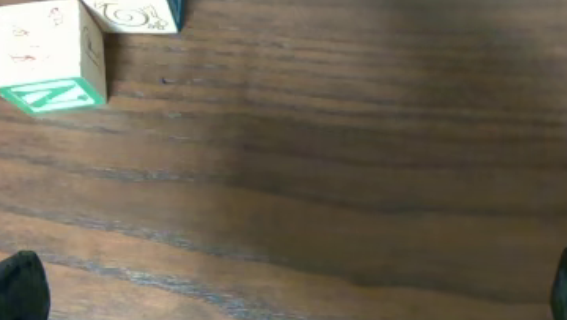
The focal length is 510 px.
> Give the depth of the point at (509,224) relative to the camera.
Close to 19.0 centimetres.
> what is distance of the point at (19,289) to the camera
Estimated at 9.0 centimetres.
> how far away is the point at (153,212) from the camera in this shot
Approximately 18.8 centimetres.
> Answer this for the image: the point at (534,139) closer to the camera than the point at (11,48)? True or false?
false
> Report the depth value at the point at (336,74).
Roughly 20.1 centimetres from the viewpoint.
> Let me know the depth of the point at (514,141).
It's roughly 19.7 centimetres from the lens.
